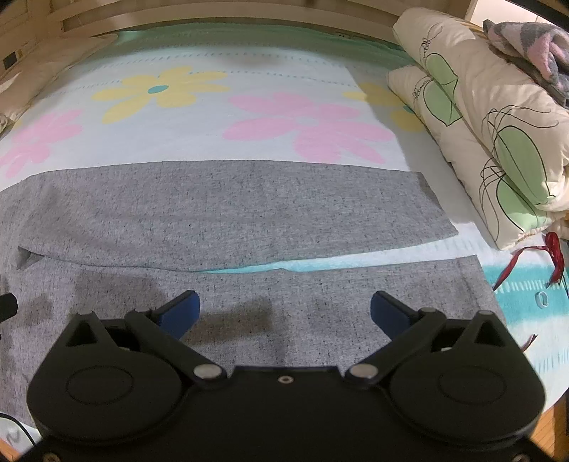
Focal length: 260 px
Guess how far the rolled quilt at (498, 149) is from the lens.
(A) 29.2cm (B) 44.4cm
A
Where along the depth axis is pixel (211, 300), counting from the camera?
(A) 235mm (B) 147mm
A
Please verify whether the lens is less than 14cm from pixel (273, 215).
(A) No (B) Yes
A
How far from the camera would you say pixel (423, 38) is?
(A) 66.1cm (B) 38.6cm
B
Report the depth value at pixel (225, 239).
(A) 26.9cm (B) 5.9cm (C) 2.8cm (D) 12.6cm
A
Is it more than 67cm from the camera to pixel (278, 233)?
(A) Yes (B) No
B
